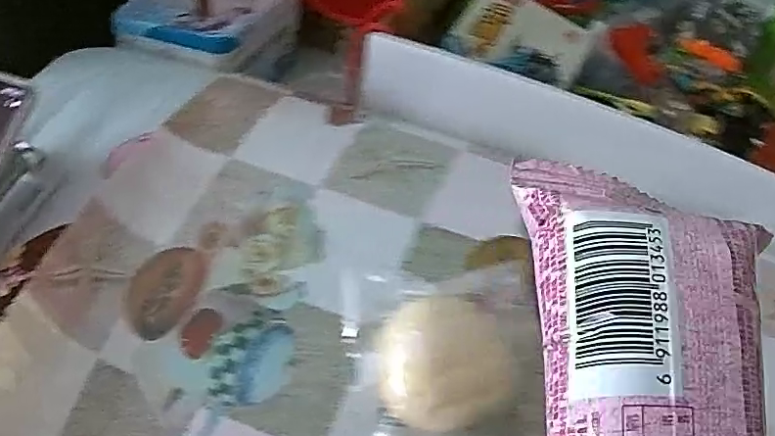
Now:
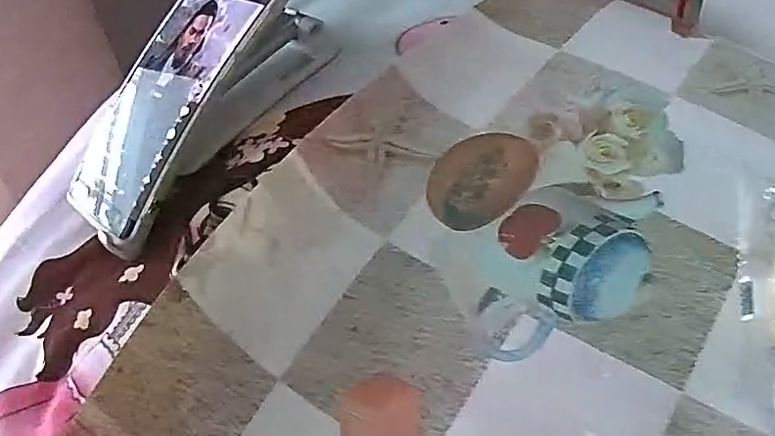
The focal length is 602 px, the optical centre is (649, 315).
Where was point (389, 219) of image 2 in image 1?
[99, 338]
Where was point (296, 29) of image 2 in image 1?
[27, 163]
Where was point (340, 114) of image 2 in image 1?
[57, 248]
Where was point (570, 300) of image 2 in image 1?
[233, 389]
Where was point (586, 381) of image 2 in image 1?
out of view
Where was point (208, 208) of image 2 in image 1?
out of view
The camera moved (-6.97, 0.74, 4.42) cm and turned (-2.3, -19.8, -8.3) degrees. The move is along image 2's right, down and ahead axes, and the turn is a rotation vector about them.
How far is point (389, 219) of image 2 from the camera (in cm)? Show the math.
In image 1: (99, 338)
Lens distortion: too large to triangulate
Estimated depth ~ 21.7 cm
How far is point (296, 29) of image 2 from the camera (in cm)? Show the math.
In image 1: (27, 163)
Lens distortion: too large to triangulate
Estimated depth ~ 25.0 cm
